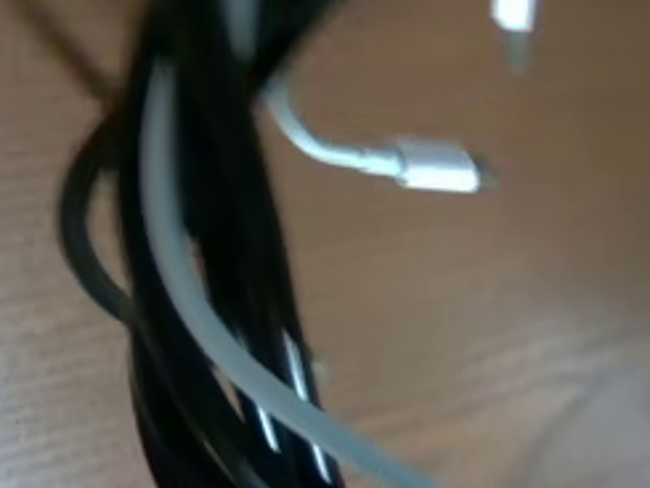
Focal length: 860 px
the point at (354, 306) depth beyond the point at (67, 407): 0.047 metres
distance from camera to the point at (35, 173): 0.177 metres
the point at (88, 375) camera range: 0.200 metres
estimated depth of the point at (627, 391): 0.356 metres
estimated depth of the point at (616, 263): 0.320 metres
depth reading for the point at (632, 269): 0.328 metres
